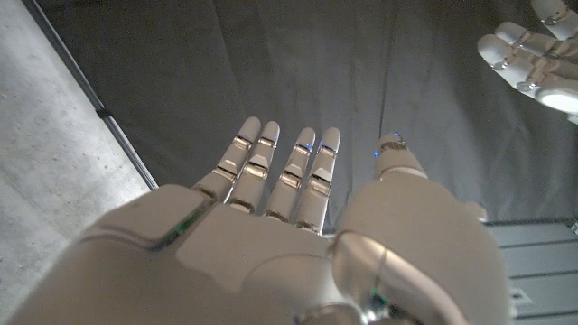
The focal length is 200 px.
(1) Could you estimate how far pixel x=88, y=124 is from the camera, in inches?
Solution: About 23in.
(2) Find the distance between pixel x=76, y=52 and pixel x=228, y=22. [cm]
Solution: My estimate is 39cm.
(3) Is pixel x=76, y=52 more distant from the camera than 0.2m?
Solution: yes
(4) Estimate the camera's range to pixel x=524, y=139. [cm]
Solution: Roughly 57cm.
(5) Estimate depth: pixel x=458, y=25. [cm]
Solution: Roughly 44cm from the viewpoint.
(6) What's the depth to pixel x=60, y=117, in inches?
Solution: Its depth is about 21in.
